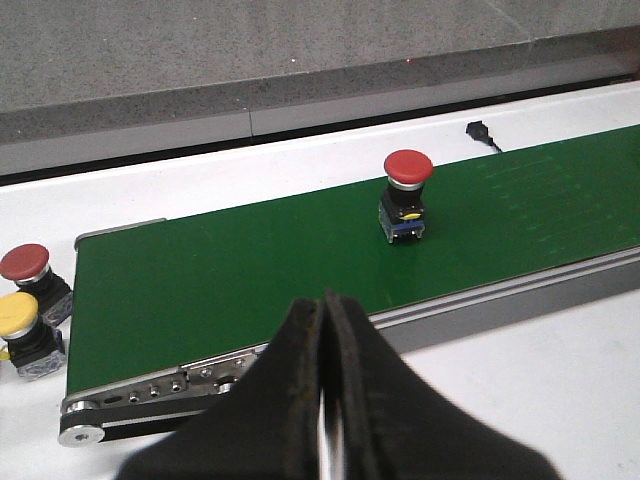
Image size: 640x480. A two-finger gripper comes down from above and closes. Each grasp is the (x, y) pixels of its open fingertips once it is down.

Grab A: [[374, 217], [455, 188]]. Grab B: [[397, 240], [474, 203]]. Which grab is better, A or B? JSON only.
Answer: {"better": "A", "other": "misses"}

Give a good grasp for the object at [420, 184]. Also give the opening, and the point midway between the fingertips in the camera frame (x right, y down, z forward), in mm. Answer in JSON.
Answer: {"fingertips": [[369, 187], [442, 198]], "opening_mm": 60, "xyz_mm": [70, -23, 409]}

